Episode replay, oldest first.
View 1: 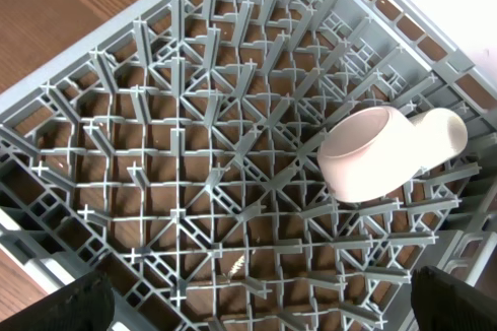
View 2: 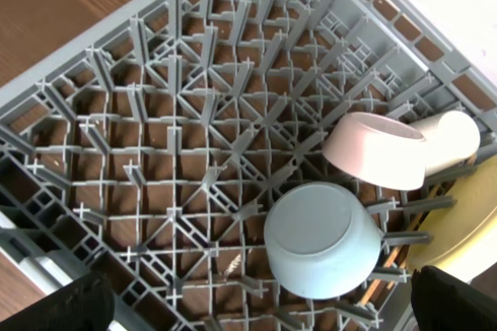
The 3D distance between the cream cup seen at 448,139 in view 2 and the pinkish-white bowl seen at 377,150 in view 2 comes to 10 cm.
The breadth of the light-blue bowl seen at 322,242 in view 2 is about 11 cm.
